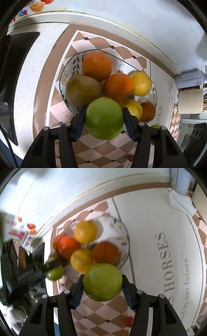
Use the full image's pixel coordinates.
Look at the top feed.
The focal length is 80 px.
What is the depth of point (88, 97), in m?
0.119
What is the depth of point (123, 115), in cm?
10.3
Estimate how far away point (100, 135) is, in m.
0.086
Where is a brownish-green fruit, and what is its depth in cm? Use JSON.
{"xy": [82, 90], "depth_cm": 11.6}
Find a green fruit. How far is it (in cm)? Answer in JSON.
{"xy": [104, 118], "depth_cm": 8.6}
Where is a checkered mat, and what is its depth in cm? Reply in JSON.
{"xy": [90, 144], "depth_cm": 16.9}
